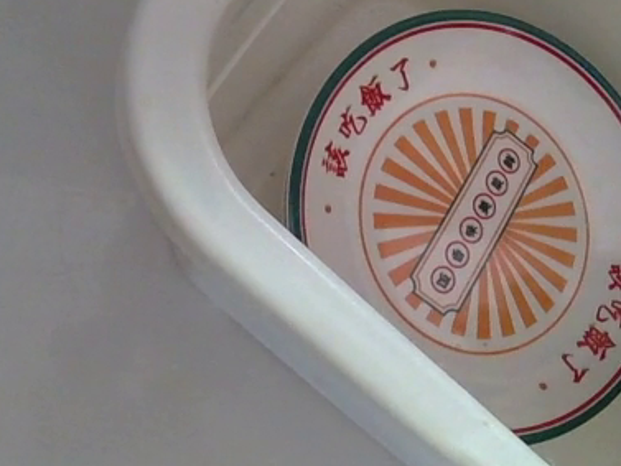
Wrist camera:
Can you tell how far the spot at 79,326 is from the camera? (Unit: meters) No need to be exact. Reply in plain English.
The camera sees the spot at 79,326 at a depth of 0.26 m.
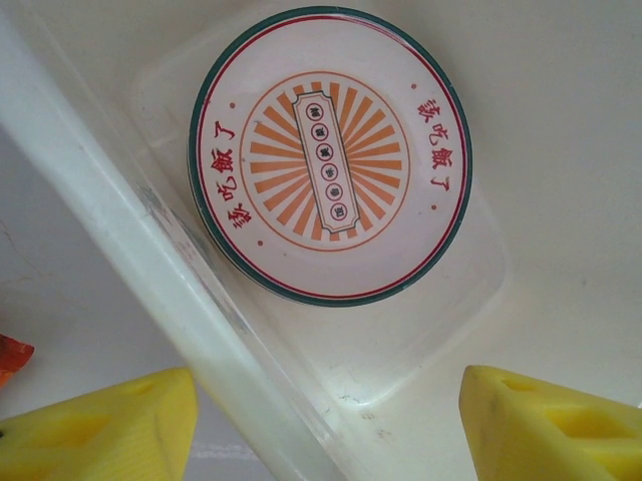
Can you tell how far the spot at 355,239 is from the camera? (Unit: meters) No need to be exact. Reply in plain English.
The camera sees the spot at 355,239 at a depth of 0.25 m.
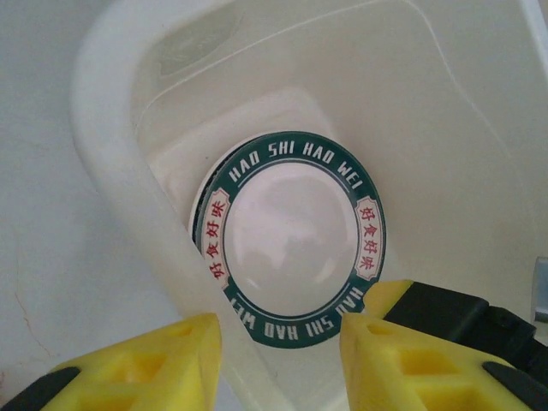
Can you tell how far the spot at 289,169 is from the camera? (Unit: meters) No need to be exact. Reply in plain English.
The camera sees the spot at 289,169 at a depth of 0.29 m.
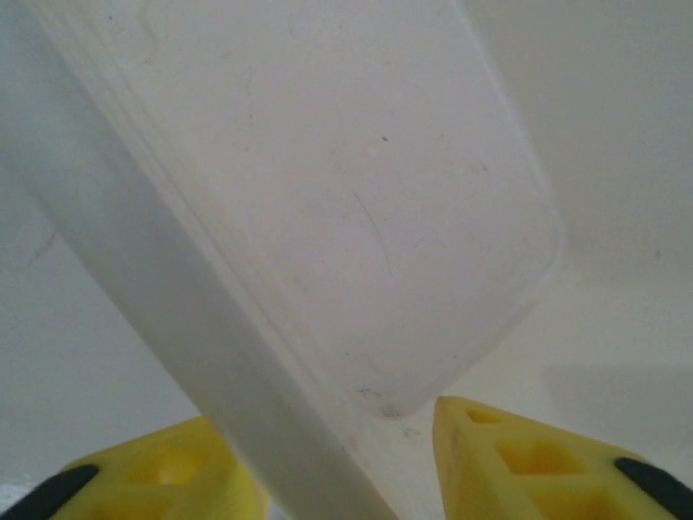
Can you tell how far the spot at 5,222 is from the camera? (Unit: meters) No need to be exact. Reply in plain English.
The camera sees the spot at 5,222 at a depth of 0.20 m.
